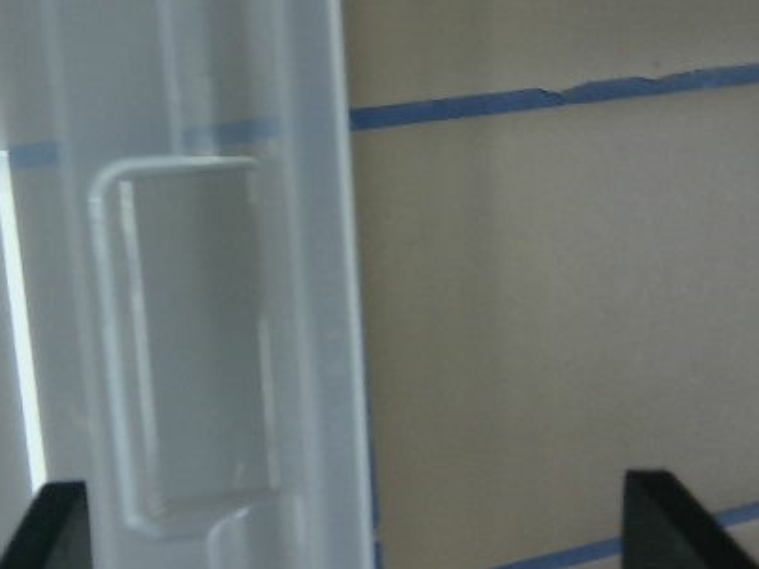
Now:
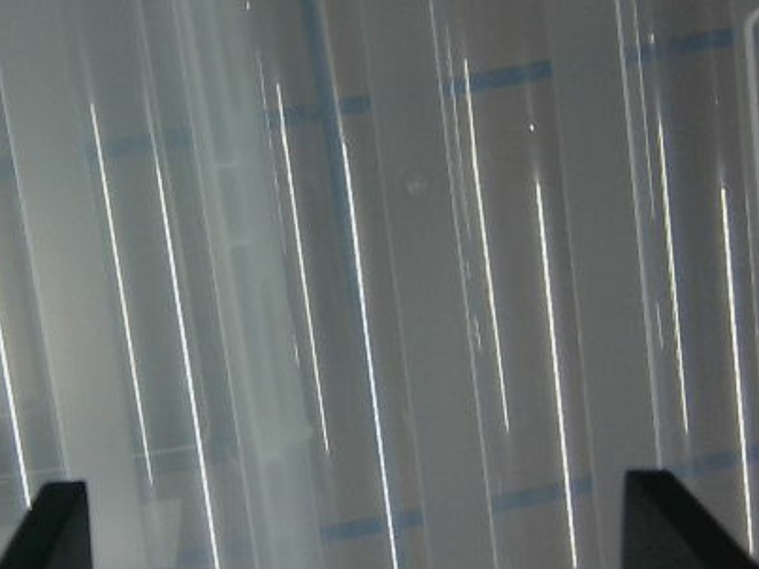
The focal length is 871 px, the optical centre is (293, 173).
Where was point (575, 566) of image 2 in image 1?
out of view
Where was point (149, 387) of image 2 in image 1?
out of view
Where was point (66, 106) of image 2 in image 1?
out of view
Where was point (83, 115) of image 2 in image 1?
out of view
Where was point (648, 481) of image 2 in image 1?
on the gripper
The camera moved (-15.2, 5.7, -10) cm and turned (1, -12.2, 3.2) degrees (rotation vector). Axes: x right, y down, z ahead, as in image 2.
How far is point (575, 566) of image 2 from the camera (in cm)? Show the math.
Match in image 1: out of view, so can't triangulate
Depth ≈ 50.8 cm
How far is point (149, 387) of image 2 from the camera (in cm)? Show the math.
Match in image 1: out of view, so can't triangulate
Depth ≈ 48.3 cm
